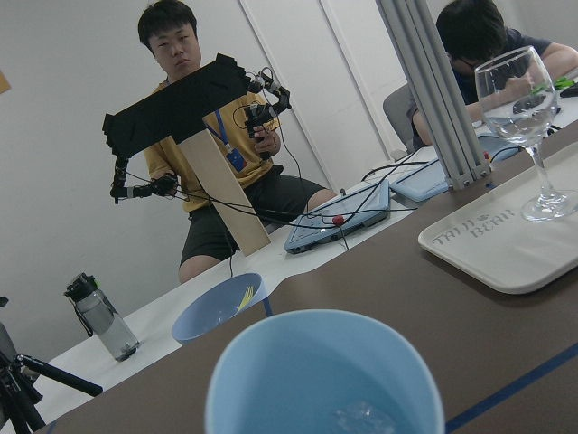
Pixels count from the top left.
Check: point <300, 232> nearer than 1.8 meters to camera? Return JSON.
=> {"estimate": true}
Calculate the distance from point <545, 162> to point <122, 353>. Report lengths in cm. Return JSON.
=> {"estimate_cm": 99.2}
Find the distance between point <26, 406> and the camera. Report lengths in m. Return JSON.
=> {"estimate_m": 0.790}
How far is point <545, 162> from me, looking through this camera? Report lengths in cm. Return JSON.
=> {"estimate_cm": 60.9}
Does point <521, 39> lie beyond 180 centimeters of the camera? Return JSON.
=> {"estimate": false}
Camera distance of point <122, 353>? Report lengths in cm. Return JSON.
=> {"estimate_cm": 104.5}
